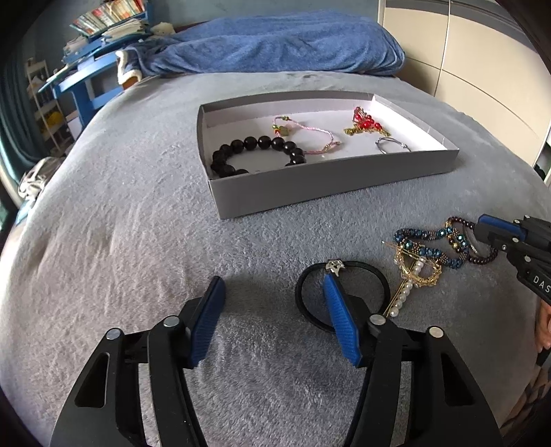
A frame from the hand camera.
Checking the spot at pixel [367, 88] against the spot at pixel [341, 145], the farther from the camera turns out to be the spot at pixel [367, 88].
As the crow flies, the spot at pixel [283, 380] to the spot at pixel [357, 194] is 14.8 cm.
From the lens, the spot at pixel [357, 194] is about 16.9 cm away.
